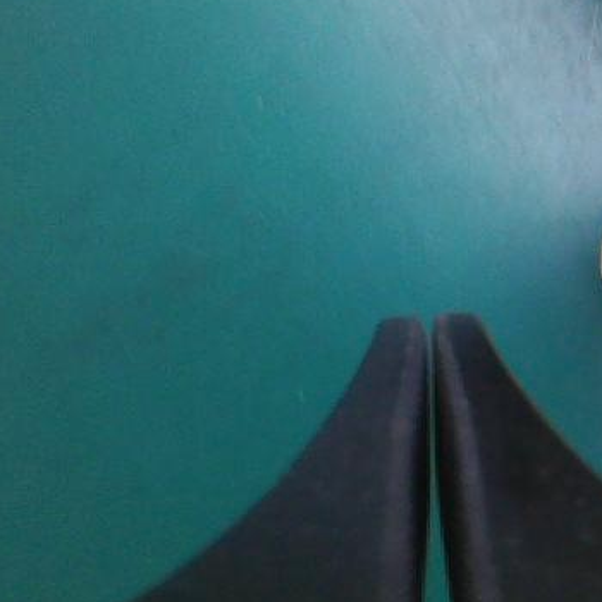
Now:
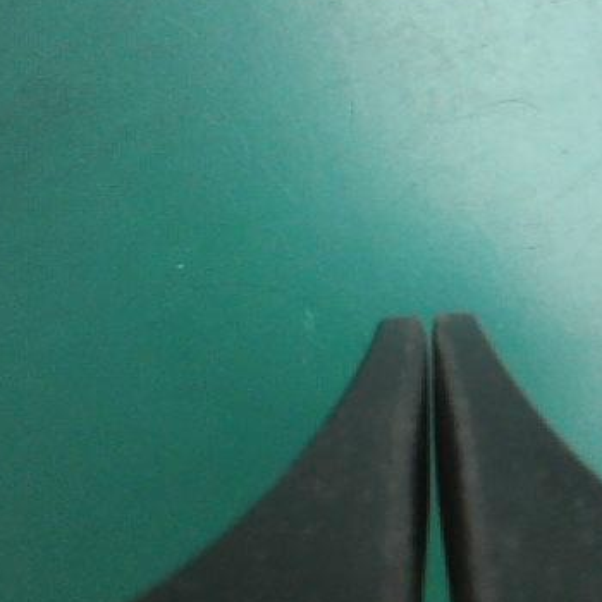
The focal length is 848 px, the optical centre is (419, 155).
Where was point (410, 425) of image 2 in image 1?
on the gripper
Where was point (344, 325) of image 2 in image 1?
hidden
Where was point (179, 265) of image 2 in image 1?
[296, 401]
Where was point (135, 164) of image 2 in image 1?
[249, 320]
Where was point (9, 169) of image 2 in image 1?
[151, 335]
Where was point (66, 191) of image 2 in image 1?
[198, 349]
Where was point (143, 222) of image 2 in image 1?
[262, 368]
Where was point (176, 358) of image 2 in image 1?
hidden
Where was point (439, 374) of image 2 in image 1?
on the gripper
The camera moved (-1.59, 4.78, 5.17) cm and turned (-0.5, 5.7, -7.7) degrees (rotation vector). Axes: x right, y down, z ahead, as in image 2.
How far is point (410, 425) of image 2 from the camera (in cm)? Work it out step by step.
Match in image 1: it moves with the camera, so can't triangulate
Estimated depth ≈ 8.8 cm
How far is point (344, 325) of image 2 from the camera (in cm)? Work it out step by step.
Match in image 1: hidden, so can't triangulate
Estimated depth ≈ 26.9 cm
